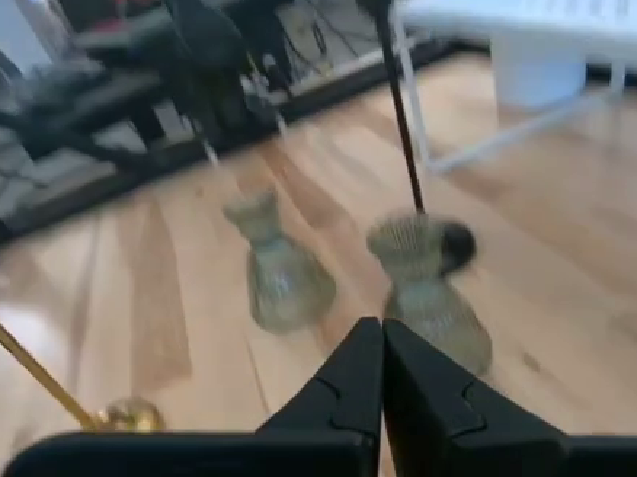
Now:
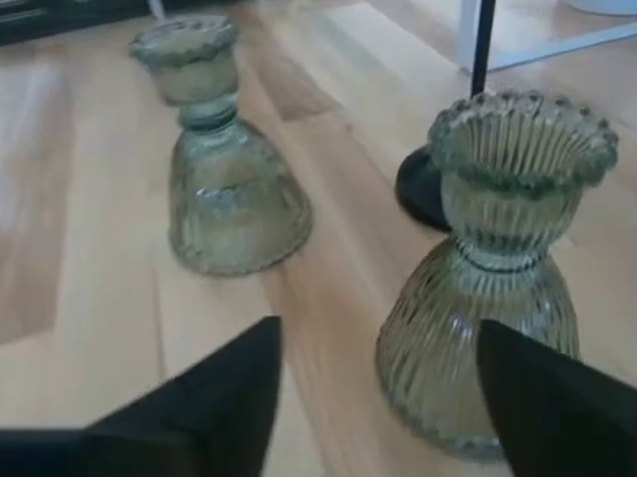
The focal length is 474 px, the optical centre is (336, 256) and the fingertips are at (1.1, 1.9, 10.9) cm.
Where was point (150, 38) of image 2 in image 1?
[233, 205]
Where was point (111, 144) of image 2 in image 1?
[201, 259]
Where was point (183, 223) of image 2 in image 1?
[259, 302]
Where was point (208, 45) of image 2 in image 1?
[264, 206]
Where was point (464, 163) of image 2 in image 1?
[382, 250]
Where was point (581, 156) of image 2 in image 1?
[428, 238]
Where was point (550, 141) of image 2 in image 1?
[412, 231]
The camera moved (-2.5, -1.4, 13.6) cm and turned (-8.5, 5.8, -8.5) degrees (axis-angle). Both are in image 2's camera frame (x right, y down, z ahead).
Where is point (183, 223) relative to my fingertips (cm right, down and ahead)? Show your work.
Match in image 1: (259, 302)
Lens distortion: small, but there's too little parallax to triangulate reliably
Depth by eye ≈ 20.7 cm
Right of the camera = (x − centre x) × depth / focal length = (183 − 336) × 20.7 / 474 = -6.7 cm
Down from the camera = (y − centre y) × depth / focal length = (223 − 256) × 20.7 / 474 = -1.4 cm
From the fingertips = (right, down, depth) − fingertips = (-6.7, -1.4, 20.7) − (1.1, 1.9, 10.9) = (-7.8, -3.3, 9.8) cm
Between the fingers? no
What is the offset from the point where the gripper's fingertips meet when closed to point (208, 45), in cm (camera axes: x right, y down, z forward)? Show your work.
Match in image 1: (264, 206)
Lens distortion: small
With the camera's turn undone = (264, 206) rotated by (8.5, -5.8, 8.5) degrees = (225, 117)
Disparity in y = 117 − 45 = 72 px
Pixels from centre = 117 − 256 = -139 px
Depth = (focal length × move down − pixels from centre × move ahead) / disparity = (474 × (-1.4) − (-139) × 13.6) / 72 = (-663.6 − (-1890.4)) / 72 = 1226.8 / 72 = 17.0 cm
Right of the camera = (x − centre x) × depth / focal length = (208 − 336) × 17.0 / 474 = -4.6 cm
Down from the camera = (y − centre y) × depth / focal length = (45 − 256) × 17.0 / 474 = -7.6 cm
From the fingertips = (right, down, depth) − fingertips = (-4.6, -7.6, 17.0) − (1.1, 1.9, 10.9) = (-5.7, -9.5, 6.1) cm
Between the fingers? no
